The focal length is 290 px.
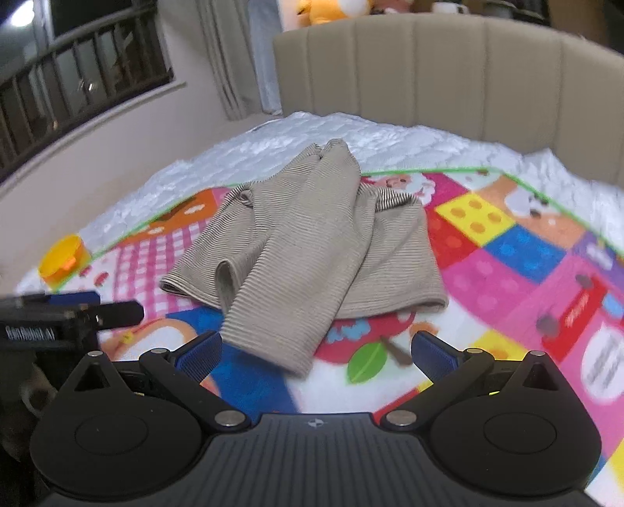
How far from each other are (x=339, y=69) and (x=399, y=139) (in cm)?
33.1

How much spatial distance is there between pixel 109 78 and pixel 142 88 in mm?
237

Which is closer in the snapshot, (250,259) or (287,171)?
(250,259)

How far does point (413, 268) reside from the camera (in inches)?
11.74

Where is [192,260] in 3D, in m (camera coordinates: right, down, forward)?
(-0.164, -0.005, 0.361)

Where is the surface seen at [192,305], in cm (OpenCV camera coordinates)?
(-14.7, 4.9, 32.0)

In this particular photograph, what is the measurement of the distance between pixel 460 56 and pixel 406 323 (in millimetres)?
630

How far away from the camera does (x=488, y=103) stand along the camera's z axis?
0.509 meters

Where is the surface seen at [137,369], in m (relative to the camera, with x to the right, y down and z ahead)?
(-0.057, 0.033, 0.076)

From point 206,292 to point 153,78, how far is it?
5.130 ft

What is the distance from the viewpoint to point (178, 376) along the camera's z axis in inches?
2.77

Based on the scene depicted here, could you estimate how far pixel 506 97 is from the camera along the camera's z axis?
470 millimetres

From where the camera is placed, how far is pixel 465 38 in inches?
17.51

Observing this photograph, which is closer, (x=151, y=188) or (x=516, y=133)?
(x=516, y=133)

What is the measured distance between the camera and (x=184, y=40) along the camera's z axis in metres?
1.153

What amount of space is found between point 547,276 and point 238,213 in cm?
44.5

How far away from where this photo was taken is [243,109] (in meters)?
1.555

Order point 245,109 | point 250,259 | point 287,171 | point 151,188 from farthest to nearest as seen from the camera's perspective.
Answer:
1. point 245,109
2. point 151,188
3. point 287,171
4. point 250,259

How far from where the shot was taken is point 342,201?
1.119 ft

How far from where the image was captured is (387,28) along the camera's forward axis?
552 mm

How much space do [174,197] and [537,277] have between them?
2.209 ft

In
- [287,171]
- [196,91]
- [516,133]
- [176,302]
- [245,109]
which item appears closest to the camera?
[176,302]

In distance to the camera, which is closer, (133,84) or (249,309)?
(249,309)
